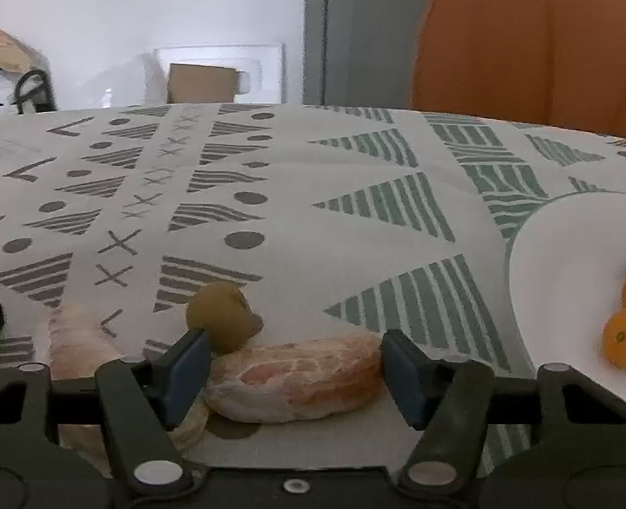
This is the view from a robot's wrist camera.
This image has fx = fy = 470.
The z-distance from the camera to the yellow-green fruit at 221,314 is 168 mm.
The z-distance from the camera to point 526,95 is 585 mm.
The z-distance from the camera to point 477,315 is 191 mm.
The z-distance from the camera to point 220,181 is 276 mm.
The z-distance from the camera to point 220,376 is 144 mm.
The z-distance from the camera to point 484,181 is 283 mm.
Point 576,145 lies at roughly 355 mm from the camera.
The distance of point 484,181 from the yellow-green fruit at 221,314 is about 196 mm.
